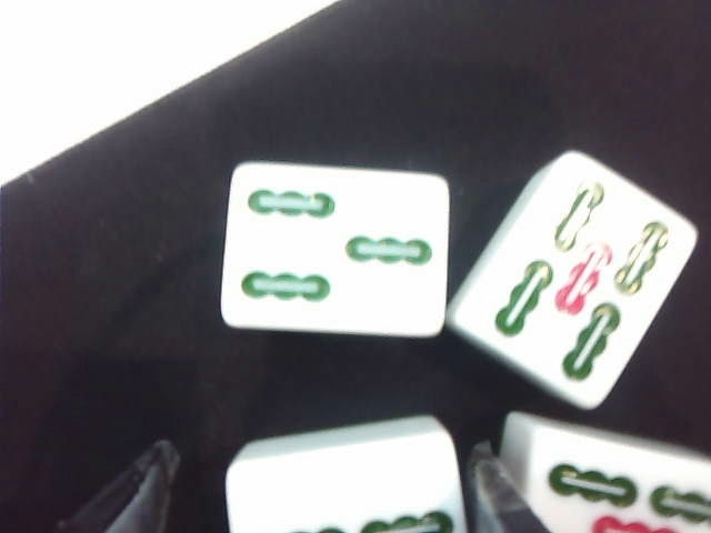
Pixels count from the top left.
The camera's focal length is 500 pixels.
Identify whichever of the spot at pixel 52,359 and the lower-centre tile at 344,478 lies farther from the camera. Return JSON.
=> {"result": "spot at pixel 52,359"}
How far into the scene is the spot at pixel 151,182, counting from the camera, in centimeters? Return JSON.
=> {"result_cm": 12}
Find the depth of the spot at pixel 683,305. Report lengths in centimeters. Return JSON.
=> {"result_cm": 12}
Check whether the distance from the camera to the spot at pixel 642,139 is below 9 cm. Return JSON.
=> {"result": false}
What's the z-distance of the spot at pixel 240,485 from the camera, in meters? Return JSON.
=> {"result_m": 0.09}
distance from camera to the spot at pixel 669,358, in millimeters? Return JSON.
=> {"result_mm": 123}
